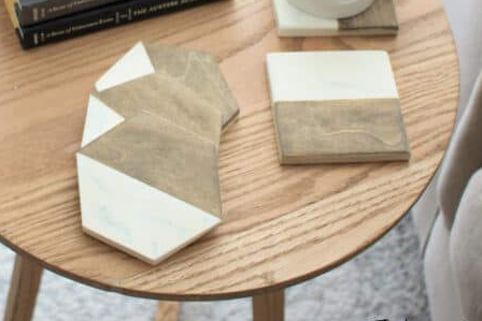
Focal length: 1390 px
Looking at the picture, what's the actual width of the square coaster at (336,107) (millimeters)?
110
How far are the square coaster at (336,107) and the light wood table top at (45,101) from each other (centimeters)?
22.0
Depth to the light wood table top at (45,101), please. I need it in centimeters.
106.3
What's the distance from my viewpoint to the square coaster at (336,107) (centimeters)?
104.6
